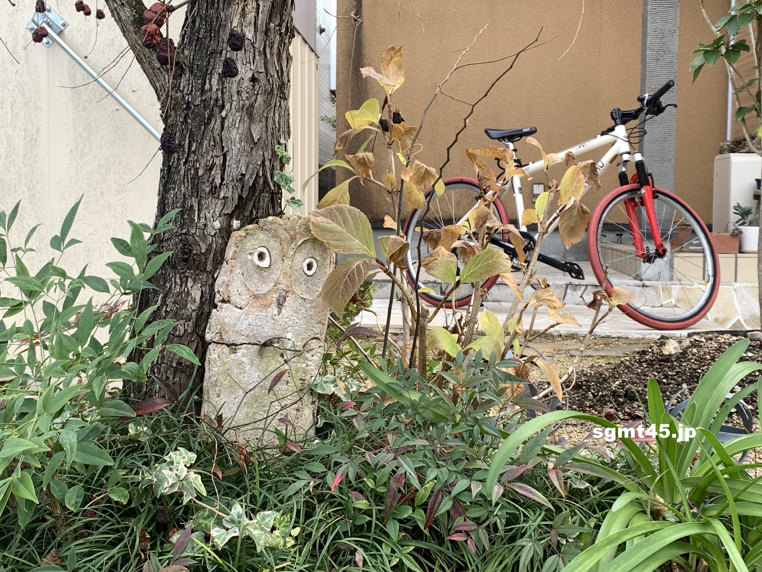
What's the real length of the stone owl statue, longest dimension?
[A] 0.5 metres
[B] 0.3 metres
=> A
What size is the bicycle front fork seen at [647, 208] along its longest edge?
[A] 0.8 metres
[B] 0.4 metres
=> B
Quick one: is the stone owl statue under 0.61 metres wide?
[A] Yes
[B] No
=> A
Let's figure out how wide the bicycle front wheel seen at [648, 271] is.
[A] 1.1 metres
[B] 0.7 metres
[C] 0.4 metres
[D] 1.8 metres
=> B
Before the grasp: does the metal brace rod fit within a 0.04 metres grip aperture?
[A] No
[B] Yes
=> B
